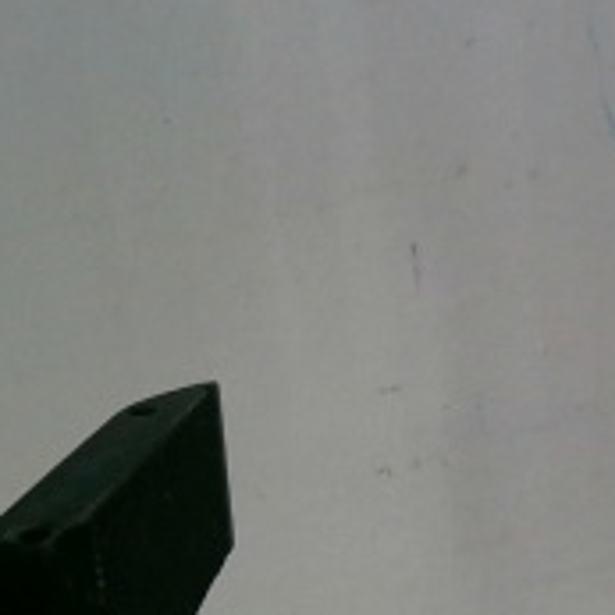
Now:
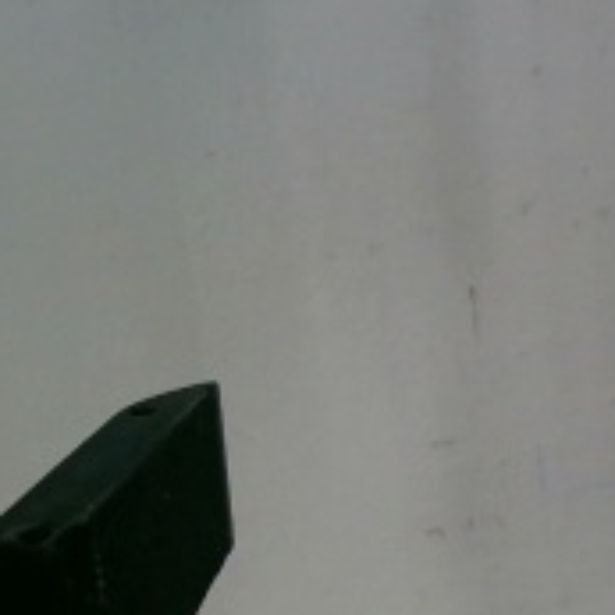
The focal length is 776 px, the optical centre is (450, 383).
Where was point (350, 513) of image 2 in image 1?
[304, 455]
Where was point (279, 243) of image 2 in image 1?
[234, 203]
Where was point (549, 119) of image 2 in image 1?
[482, 87]
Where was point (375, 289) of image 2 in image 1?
[324, 246]
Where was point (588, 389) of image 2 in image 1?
[523, 338]
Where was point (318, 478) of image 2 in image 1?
[274, 422]
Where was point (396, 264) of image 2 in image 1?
[343, 222]
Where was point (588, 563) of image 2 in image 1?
[526, 500]
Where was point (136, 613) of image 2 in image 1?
on the gripper
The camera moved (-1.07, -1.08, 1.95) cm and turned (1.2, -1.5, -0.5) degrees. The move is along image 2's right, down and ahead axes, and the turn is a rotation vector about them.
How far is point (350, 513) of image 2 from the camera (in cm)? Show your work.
In image 1: (304, 455)
Lens distortion: small
Corrected for the turn = (304, 455) rotated by (-1.2, 1.5, 0.5) degrees = (324, 470)
Parallax in y = 470 - 513 = -43 px
Pixels from centre = 470 - 383 = 87 px
Depth = (focal length * move down - pixels from centre * move ahead) / parallax = (776 * (-1.08) - 87 * 1.95) / (-43) = (-838.08 - 169.65) / (-43) = -1007.73 / (-43) = 23.4 cm
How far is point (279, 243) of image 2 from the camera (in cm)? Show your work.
In image 1: (234, 203)
Lens distortion: small
Corrected for the turn = (234, 203) rotated by (-1.2, 1.5, 0.5) degrees = (258, 219)
Parallax in y = 219 - 243 = -24 px
Pixels from centre = 219 - 383 = -164 px
Depth = (focal length * move down - pixels from centre * move ahead) / parallax = (776 * (-1.08) - (-164) * 1.95) / (-24) = (-838.08 - (-319.8)) / (-24) = -518.28 / (-24) = 21.6 cm
